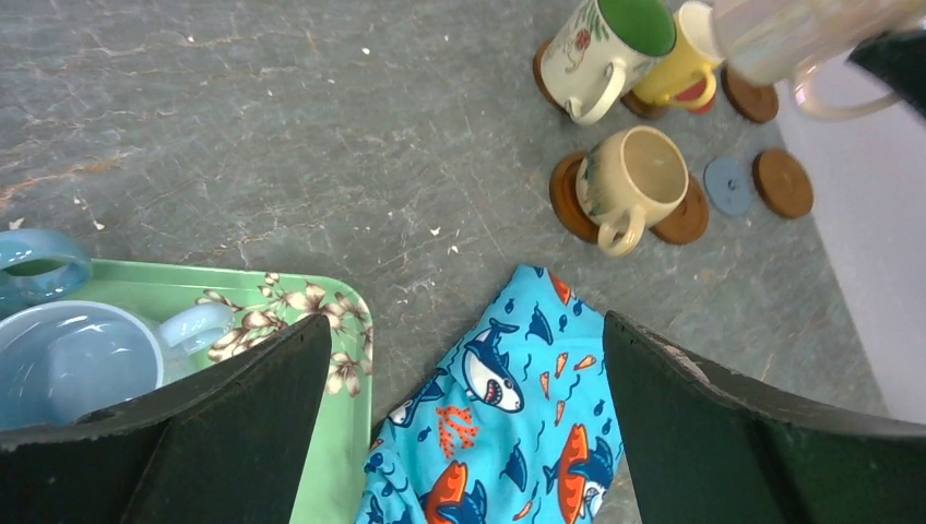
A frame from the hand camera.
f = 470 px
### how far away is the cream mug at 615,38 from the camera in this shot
17.7 inches.

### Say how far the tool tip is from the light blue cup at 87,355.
12.3 inches.

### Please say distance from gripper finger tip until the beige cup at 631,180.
13.4 inches.

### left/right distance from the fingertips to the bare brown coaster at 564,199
4.2 inches to the right.

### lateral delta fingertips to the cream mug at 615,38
5.7 inches to the right.

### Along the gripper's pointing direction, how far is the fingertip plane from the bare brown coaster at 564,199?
11.8 inches.

